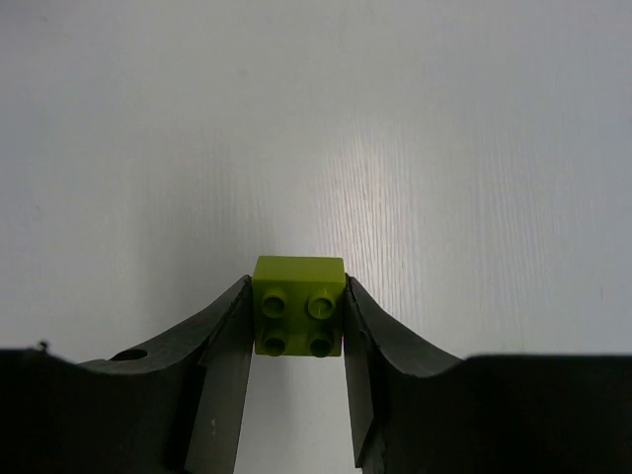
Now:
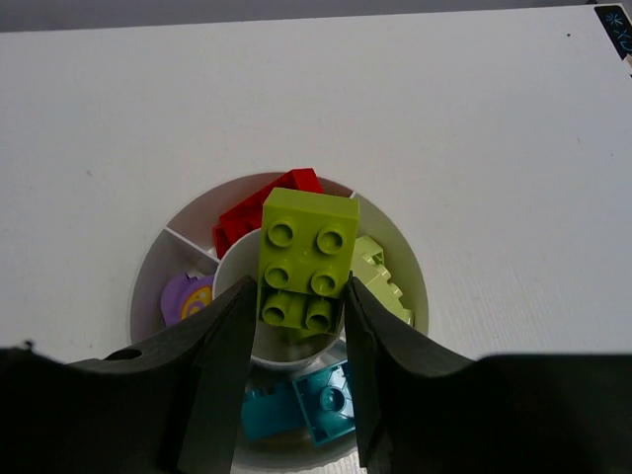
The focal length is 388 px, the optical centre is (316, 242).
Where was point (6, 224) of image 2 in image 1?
out of view
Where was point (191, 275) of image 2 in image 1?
out of view
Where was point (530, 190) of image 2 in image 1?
out of view
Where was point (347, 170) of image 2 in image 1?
out of view
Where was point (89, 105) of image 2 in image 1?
out of view
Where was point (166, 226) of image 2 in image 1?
out of view
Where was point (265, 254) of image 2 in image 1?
moved
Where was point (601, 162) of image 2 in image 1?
out of view
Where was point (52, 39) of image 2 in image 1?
out of view
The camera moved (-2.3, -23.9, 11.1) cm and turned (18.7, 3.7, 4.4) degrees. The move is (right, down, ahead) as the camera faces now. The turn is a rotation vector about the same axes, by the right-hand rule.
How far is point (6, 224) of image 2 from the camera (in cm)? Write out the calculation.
Match in image 1: out of view, so can't triangulate
Depth: about 28.7 cm
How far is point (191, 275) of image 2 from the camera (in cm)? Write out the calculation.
Match in image 1: out of view, so can't triangulate
Depth: about 21.4 cm
